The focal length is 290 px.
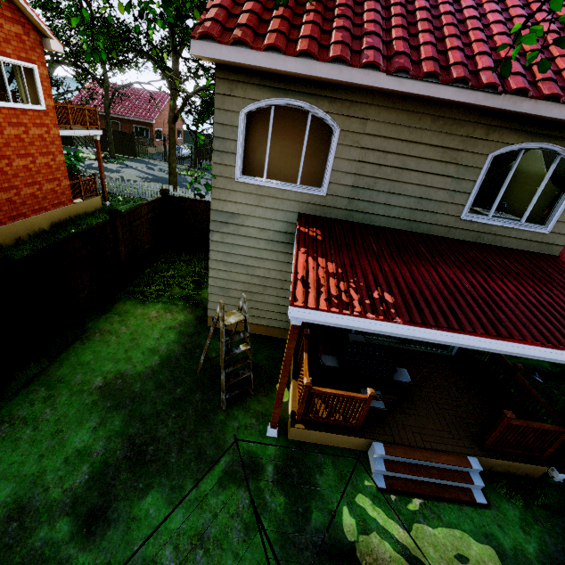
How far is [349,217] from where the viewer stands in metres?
6.44

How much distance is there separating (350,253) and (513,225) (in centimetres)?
405

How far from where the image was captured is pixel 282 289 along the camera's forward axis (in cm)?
741

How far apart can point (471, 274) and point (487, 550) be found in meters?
4.39

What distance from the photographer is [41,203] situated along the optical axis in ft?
37.4

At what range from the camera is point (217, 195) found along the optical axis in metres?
6.39

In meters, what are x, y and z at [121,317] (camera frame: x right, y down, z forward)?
(-4.46, 0.97, 7.88)

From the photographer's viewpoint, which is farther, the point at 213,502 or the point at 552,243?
the point at 552,243

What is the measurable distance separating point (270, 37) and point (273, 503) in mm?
7592

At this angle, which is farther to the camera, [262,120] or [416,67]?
[262,120]

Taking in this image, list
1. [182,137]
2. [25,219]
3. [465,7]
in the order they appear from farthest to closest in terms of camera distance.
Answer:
[182,137] → [25,219] → [465,7]

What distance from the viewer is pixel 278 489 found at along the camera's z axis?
4.72 metres

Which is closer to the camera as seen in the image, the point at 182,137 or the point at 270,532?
the point at 270,532

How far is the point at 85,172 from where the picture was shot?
23033mm

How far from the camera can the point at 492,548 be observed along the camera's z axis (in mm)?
4456

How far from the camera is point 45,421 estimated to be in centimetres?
510

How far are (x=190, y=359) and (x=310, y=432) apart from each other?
130 inches

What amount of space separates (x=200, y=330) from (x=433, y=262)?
5969mm

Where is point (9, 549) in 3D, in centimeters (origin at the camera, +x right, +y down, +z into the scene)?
(-351, 342, 364)

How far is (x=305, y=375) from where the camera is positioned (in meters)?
5.33

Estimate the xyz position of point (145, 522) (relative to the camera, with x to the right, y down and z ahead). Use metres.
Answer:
(-1.97, 3.45, 4.08)

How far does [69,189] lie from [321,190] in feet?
40.9

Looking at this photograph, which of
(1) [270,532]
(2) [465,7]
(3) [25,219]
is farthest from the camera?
(3) [25,219]
